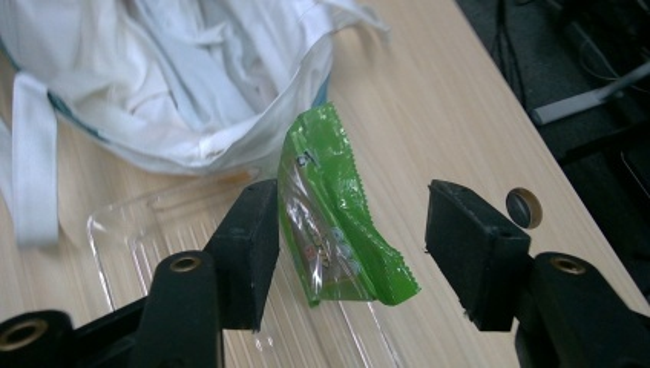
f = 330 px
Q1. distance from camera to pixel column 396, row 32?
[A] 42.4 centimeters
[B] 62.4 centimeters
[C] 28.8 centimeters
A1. A

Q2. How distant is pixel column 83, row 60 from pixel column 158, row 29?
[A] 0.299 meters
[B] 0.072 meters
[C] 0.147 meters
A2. B

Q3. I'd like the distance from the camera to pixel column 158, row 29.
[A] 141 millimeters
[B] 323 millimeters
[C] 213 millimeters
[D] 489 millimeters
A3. B

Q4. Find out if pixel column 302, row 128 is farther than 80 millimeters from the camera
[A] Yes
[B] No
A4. A

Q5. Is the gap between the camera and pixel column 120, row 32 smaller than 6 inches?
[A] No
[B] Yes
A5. A

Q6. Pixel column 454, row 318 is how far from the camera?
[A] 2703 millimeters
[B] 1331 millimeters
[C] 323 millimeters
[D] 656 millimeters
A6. C

